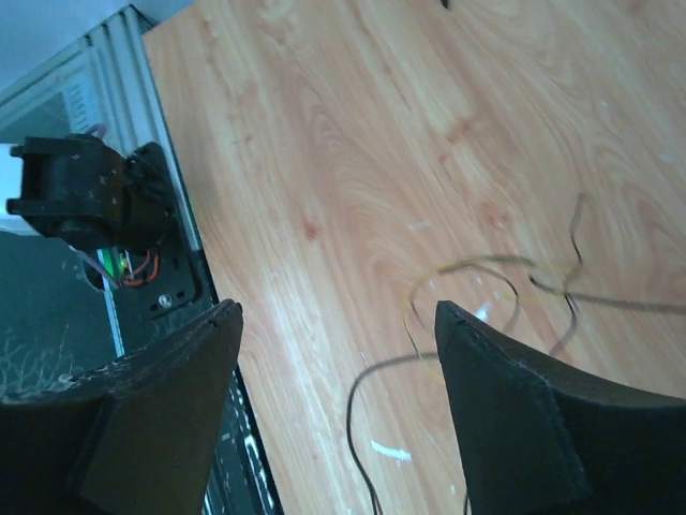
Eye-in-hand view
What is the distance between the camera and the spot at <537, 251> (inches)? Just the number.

13.6

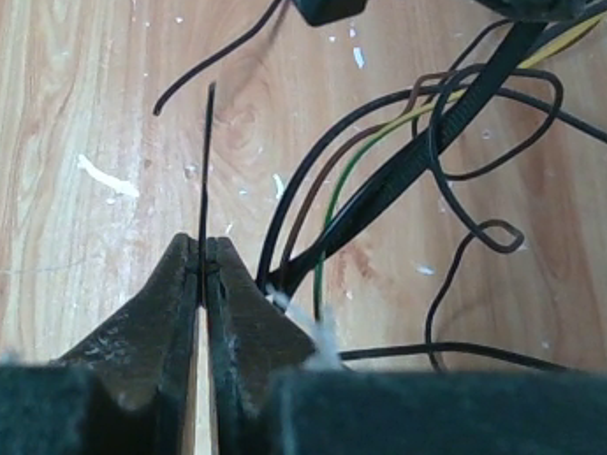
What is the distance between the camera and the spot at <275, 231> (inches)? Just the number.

9.4

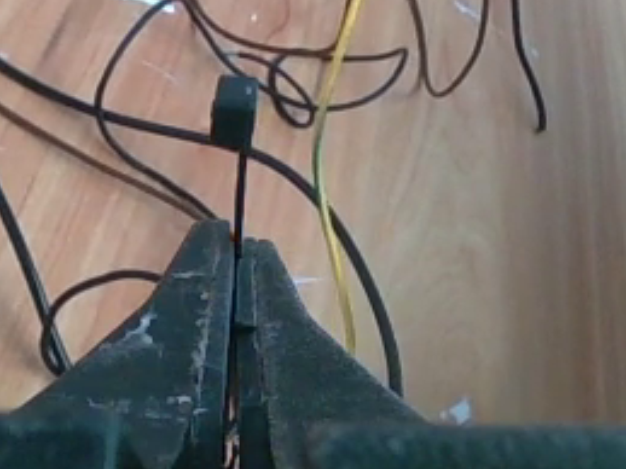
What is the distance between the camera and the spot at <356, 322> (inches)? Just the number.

10.0

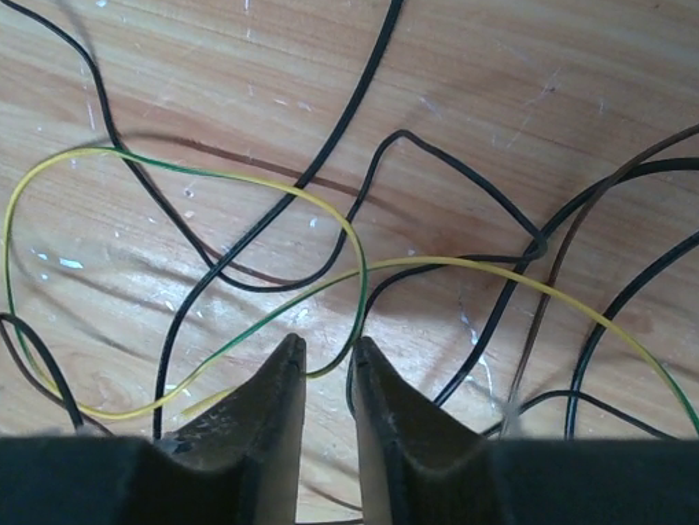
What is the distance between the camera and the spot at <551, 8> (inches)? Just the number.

5.0

